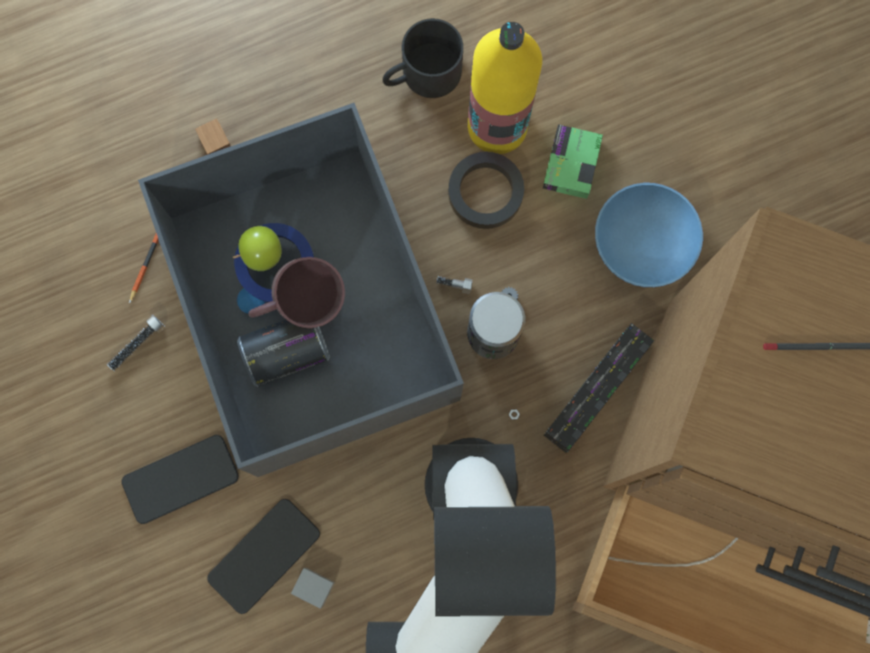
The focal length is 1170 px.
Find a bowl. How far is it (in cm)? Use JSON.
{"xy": [648, 235], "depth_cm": 168.0}
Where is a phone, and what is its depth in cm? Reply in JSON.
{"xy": [179, 479], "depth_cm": 160.7}
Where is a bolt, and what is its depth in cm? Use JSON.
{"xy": [457, 284], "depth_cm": 165.4}
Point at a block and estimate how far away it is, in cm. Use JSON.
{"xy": [212, 137], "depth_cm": 168.5}
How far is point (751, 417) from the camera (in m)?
1.17
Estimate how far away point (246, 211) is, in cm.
168.6
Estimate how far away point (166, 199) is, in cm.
160.5
